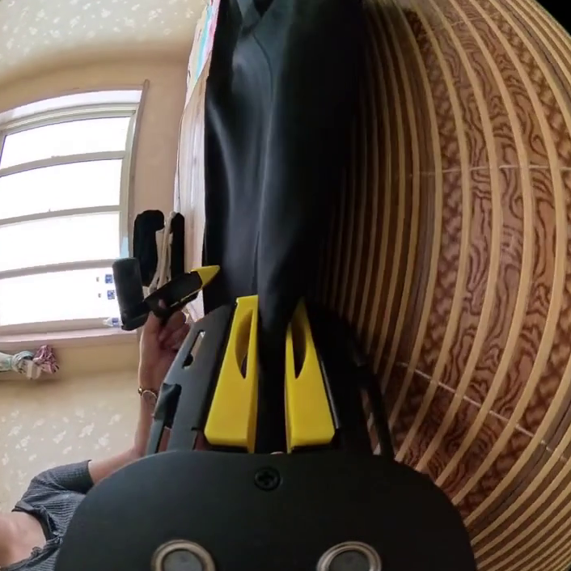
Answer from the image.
[INFO] depth to pixel [112, 164]: 1.27 m
[INFO] farther of pixel [109, 304] and pixel [157, 112]: pixel [109, 304]
[INFO] range to pixel [95, 360]: 1.35 m
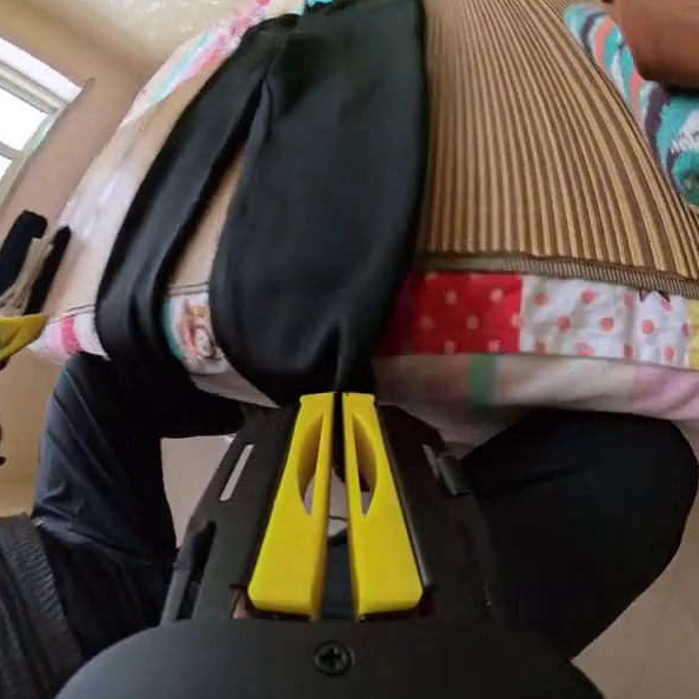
[INFO] depth to pixel [552, 218]: 0.18 m
[INFO] farther of pixel [465, 263] and pixel [224, 161]: pixel [224, 161]
[INFO] range to pixel [490, 204]: 0.20 m
